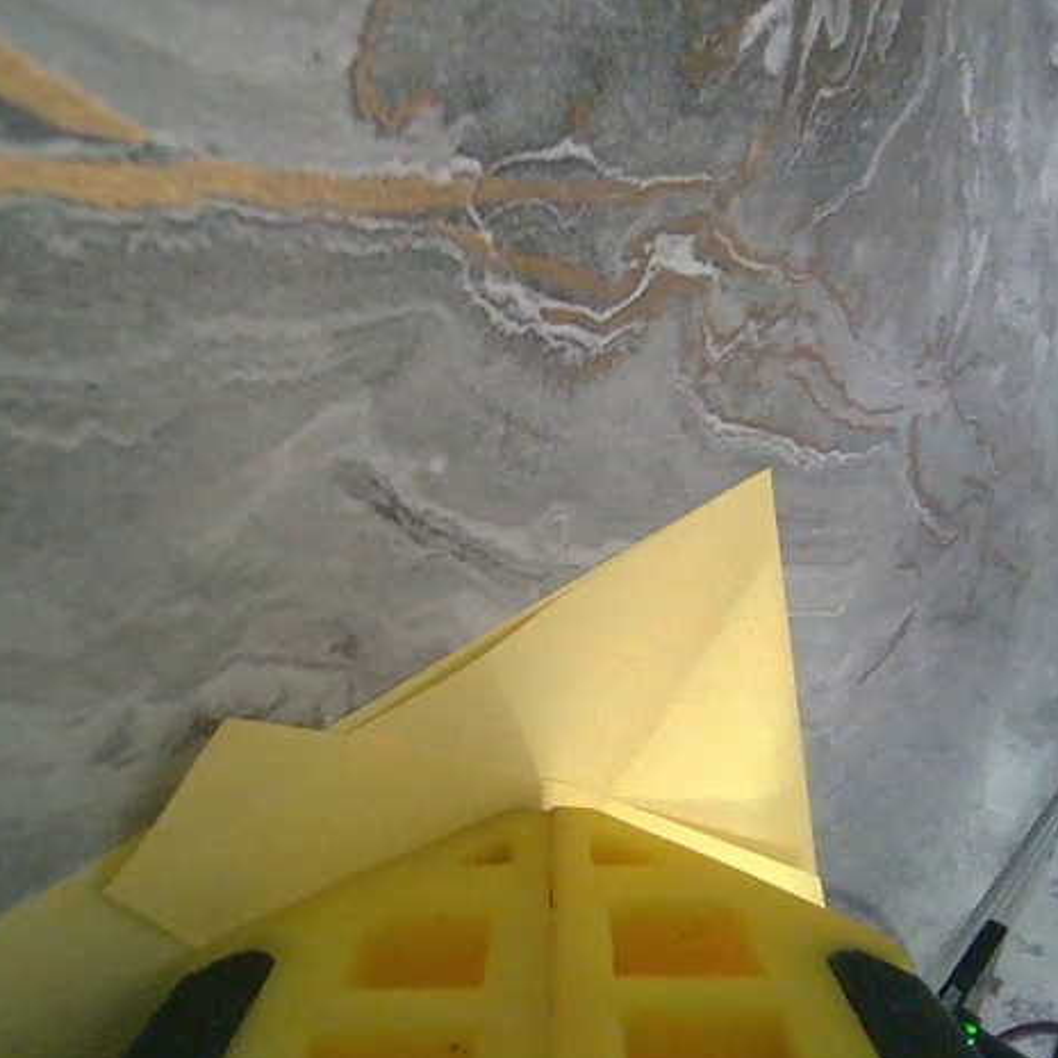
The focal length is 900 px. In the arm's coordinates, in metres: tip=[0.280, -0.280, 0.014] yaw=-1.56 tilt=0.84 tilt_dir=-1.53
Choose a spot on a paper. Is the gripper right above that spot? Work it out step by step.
Paper: at (670, 663)
Spot straight below the gripper: (529, 852)
Gap right in the picture ~ 0.022 m
Gap up in the picture ~ 0.014 m
Picture right, in the arm's axes = (cos(yaw), sin(yaw)) = (cos(-1.56), sin(-1.56)) = (0.011, -1.000)
Picture up, in the arm's axes = (-sin(yaw), cos(yaw)) = (1.000, 0.011)
Move = gap right * picture right + gap up * picture up = 0.022 * (0.011, -1.000) + 0.014 * (1.000, 0.011) = (0.014, -0.022) m
Target = tip + move = (0.280, -0.280) + (0.014, -0.022) = (0.294, -0.302) m
Length of the move = sqrt(0.014**2 + (-0.022)**2) = 0.026 m
Lined up (within 0.02 m)? 0.026 >= 0.02, so no
